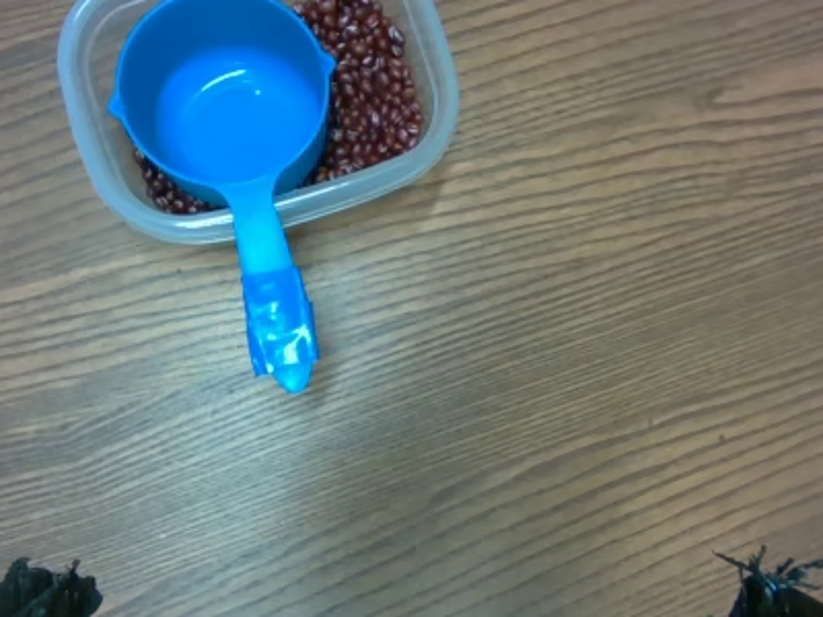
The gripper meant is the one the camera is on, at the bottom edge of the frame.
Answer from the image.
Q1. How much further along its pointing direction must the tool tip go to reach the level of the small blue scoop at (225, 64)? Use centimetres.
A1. approximately 28 centimetres

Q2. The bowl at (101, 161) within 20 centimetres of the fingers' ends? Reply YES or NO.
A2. NO

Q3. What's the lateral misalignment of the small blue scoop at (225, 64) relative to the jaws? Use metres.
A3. left by 0.09 metres

